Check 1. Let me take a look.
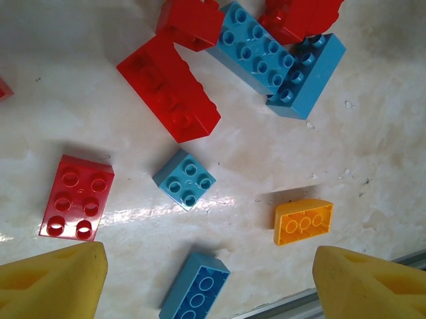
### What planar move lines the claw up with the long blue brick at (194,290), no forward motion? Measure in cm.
1.3 centimeters left; 11.6 centimeters down.

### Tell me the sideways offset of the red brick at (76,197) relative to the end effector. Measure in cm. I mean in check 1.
8.1 centimeters left.

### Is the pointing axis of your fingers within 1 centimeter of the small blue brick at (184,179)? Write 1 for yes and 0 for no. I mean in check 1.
0

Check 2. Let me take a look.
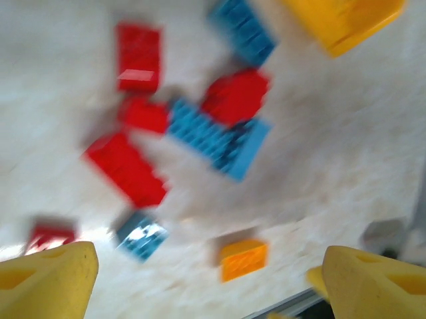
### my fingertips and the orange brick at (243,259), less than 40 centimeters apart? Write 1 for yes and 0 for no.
1

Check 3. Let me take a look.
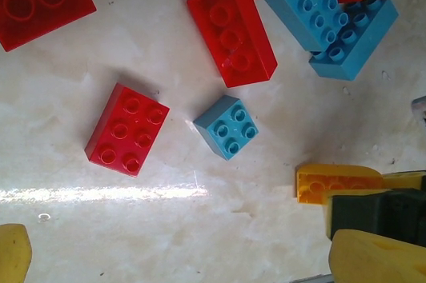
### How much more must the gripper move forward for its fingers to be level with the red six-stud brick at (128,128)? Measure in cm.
About 9.5 centimeters.

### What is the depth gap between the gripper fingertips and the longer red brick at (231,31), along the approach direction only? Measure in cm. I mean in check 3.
About 12.8 centimeters.

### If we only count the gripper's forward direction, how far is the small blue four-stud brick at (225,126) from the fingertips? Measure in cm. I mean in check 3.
About 11.8 centimeters.

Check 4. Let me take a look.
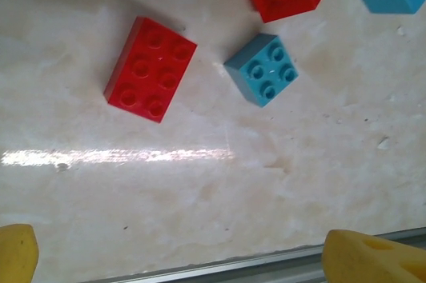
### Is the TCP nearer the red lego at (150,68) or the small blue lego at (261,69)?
The red lego.

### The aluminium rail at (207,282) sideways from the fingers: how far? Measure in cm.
2.4 centimeters right.

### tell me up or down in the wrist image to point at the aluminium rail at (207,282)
Down.

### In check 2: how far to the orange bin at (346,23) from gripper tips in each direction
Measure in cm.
13.6 centimeters right; 8.3 centimeters up; 22.7 centimeters forward.

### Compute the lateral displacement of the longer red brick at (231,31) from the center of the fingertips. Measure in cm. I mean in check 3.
3.1 centimeters right.

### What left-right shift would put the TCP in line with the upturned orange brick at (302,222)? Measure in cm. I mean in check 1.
8.7 centimeters right.

